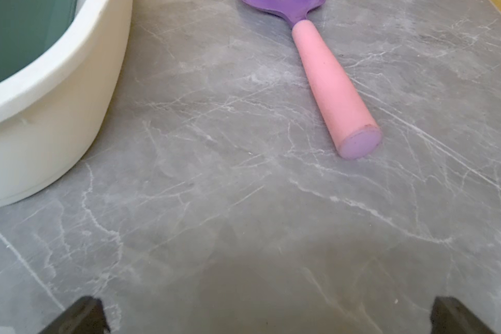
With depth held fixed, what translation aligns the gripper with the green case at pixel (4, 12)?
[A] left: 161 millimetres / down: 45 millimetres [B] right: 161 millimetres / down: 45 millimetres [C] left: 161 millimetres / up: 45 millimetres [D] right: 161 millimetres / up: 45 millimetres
[C]
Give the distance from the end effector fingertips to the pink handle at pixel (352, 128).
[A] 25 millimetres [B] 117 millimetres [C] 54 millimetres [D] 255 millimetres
[B]
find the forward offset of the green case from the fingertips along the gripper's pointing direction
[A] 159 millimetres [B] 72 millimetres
[A]
